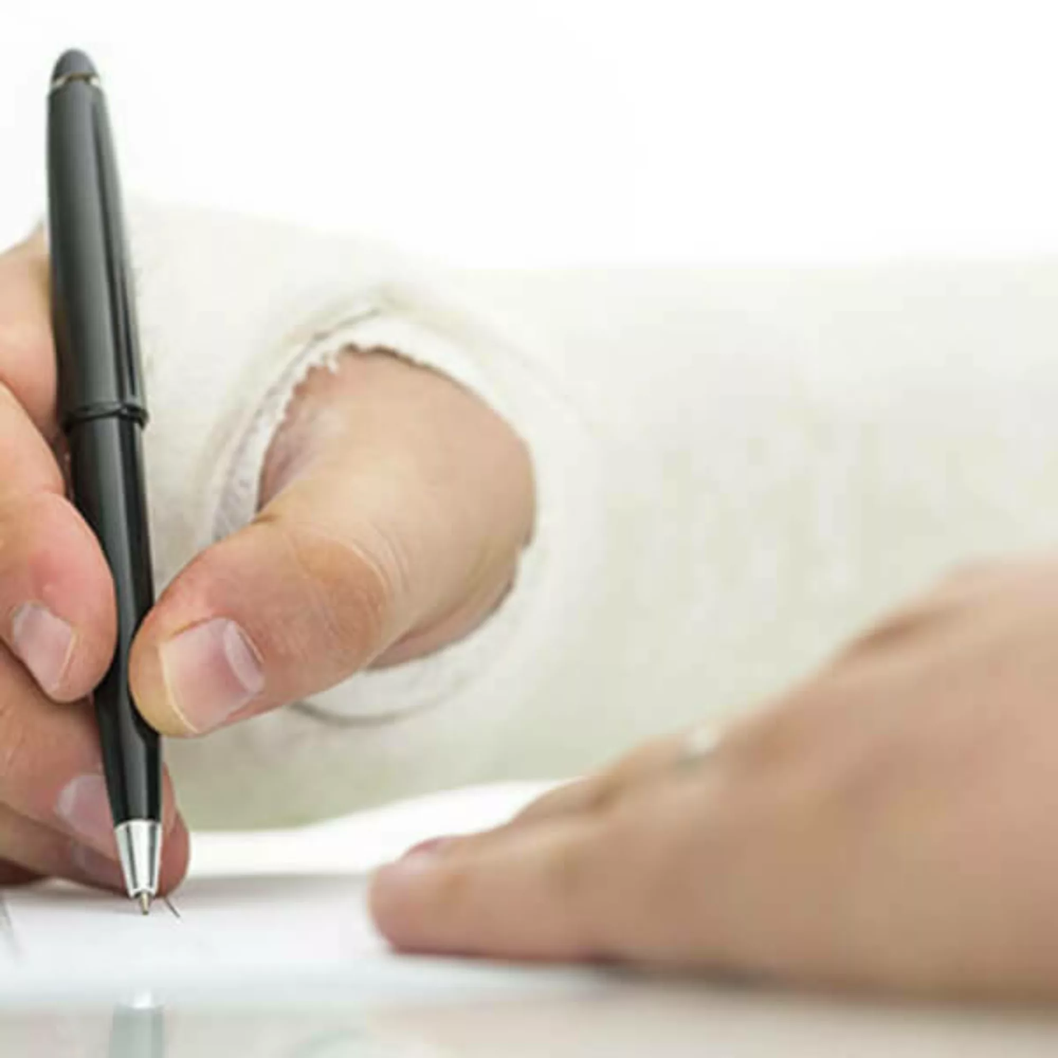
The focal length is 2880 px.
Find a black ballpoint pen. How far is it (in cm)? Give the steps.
Pixel: (105, 431)
Endpoints: (73, 51), (143, 908)
Apparent size = sqrt((143 - 73)^2 + (908 - 51)^2) = 860 px
Real size: about 13.7 cm
Depth = focal length * real size / apparent size = 2880 * 13.7 / 860 = 45.9 cm
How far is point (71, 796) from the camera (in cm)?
44.1
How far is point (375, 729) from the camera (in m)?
0.548
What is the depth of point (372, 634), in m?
0.450
